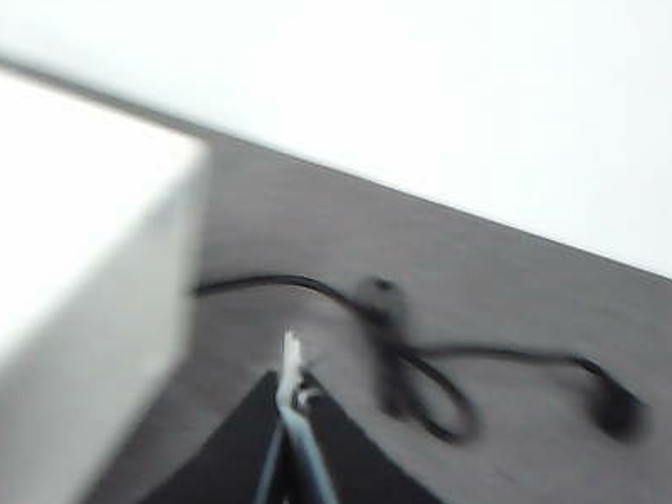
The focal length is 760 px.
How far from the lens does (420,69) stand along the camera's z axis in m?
0.66

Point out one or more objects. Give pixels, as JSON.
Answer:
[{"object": "cord", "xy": [390, 358]}]

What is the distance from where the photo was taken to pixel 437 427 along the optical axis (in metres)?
0.54

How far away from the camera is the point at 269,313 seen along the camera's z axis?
0.59 m

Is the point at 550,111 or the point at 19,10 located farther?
the point at 19,10

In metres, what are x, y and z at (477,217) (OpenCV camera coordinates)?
(0.135, -0.033, 0.731)

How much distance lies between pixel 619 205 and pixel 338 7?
0.982 feet

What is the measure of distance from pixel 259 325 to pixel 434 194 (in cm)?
24.4

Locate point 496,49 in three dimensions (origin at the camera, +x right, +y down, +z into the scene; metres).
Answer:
(0.130, -0.166, 0.627)

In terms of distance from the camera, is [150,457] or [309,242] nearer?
[150,457]

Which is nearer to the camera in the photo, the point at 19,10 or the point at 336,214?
the point at 336,214

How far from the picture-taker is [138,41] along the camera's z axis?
0.73 m

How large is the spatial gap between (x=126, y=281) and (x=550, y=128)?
0.42 metres

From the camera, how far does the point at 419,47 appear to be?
2.120 ft

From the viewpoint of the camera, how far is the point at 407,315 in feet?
2.02

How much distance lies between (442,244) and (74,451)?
0.40 meters

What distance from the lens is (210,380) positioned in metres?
0.54

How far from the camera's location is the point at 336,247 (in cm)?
66.4
